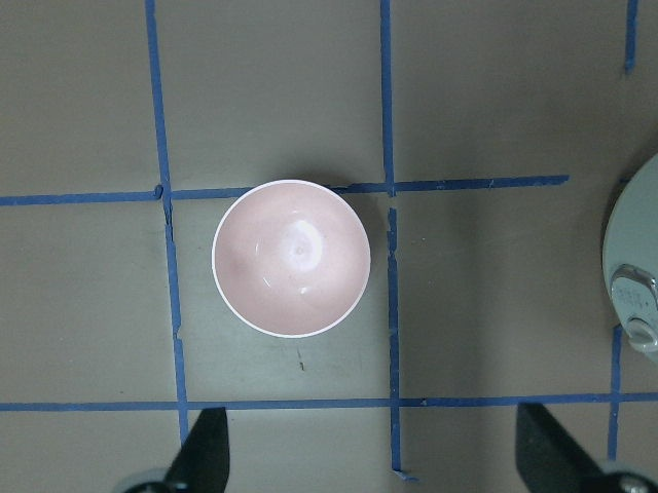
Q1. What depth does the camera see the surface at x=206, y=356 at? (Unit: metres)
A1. 0.534 metres

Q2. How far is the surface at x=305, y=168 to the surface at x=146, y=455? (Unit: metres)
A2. 0.379 metres

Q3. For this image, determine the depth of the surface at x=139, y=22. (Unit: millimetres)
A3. 491 millimetres

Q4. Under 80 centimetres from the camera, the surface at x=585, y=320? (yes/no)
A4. yes

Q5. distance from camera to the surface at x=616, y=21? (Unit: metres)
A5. 0.471 metres

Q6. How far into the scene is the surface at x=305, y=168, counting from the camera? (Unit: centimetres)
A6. 50.3 centimetres

